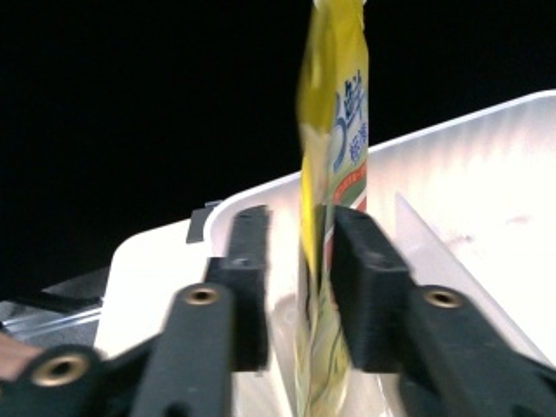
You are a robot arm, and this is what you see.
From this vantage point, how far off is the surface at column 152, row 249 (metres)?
Its depth is about 0.353 metres.
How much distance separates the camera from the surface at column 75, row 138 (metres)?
About 0.805 metres.
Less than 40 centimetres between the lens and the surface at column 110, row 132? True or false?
false
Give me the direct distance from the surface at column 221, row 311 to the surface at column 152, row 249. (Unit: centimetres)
It comes to 30.9 centimetres.
